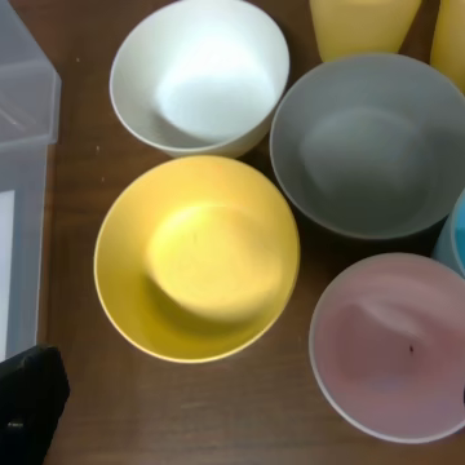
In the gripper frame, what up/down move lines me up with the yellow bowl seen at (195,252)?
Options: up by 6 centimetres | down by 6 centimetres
down by 6 centimetres
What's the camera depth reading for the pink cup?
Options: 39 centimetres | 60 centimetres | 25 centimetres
25 centimetres
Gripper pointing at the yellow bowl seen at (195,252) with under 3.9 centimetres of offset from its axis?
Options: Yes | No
No
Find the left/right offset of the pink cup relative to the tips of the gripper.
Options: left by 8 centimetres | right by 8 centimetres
right by 8 centimetres
